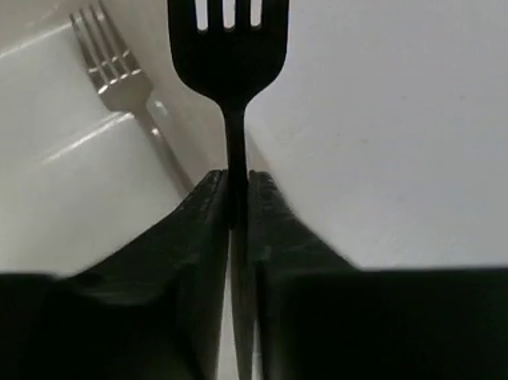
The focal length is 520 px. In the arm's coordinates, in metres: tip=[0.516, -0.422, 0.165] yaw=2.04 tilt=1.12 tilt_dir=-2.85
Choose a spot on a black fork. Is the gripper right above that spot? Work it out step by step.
Black fork: at (230, 52)
Going straight down, the gripper lands at: (158, 205)
Error right in the image ~ -0.011 m (measured in the arm's xy plane; from this camera angle, the point appears right of the landing spot)
Error up in the image ~ 0.026 m
Image right, in the arm's axes = (cos(yaw), sin(yaw)) = (cos(2.04), sin(2.04)) = (-0.452, 0.892)
Image up, in the arm's axes = (-sin(yaw), cos(yaw)) = (-0.892, -0.452)
Move = error right * image right + error up * image up = -0.011 * (-0.452, 0.892) + 0.026 * (-0.892, -0.452) = (-0.018, -0.022) m
New position = tip + move = (0.516, -0.422) + (-0.018, -0.022) = (0.498, -0.444) m
Length of the move = sqrt((-0.018)**2 + (-0.022)**2) = 0.028 m
Lined up (within 0.02 m)? 0.028 >= 0.02, so no
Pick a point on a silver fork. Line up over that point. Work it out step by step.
Silver fork: at (112, 64)
Going straight down, the gripper lands at: (158, 205)
Error right in the image ~ -0.027 m
Error up in the image ~ 0.072 m
Image right, in the arm's axes = (cos(yaw), sin(yaw)) = (cos(2.04), sin(2.04)) = (-0.452, 0.892)
Image up, in the arm's axes = (-sin(yaw), cos(yaw)) = (-0.892, -0.452)
Move = error right * image right + error up * image up = -0.027 * (-0.452, 0.892) + 0.072 * (-0.892, -0.452) = (-0.052, -0.057) m
New position = tip + move = (0.516, -0.422) + (-0.052, -0.057) = (0.464, -0.479) m
Length of the move = sqrt((-0.052)**2 + (-0.057)**2) = 0.077 m
Lined up already (within 0.02 m)? 0.077 >= 0.02, so no
